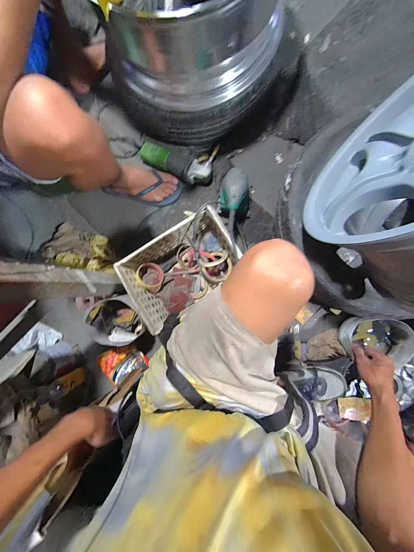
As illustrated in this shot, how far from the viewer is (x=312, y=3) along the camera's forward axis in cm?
69.4

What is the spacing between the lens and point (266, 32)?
54.4 centimetres

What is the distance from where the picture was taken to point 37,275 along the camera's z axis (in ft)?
1.32

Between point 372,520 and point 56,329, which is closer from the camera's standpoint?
point 372,520

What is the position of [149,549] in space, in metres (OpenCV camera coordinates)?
(-0.040, 0.190, 0.154)

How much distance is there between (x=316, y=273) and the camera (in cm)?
56.5

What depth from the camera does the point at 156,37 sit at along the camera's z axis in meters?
0.51

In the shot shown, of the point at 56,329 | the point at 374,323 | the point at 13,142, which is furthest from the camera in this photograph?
the point at 56,329

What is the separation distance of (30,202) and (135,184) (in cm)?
45.0

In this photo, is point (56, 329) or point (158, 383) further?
point (56, 329)

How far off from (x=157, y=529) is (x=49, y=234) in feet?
3.01

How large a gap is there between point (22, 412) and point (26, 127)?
741 millimetres

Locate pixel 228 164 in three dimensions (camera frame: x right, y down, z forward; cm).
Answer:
(7.0, -36.6, 72.3)

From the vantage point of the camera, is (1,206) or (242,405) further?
(1,206)

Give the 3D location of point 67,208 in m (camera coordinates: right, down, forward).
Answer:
(-0.520, -0.250, 0.824)

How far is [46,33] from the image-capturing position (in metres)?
0.53

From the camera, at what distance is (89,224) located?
81.1 cm

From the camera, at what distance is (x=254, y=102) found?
647mm

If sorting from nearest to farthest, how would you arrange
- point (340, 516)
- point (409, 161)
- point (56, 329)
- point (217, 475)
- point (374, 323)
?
point (217, 475) < point (340, 516) < point (409, 161) < point (374, 323) < point (56, 329)

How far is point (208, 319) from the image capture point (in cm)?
32.3

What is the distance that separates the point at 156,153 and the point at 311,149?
18.05 inches

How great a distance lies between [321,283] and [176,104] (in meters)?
0.61

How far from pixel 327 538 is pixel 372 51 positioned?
110.8cm
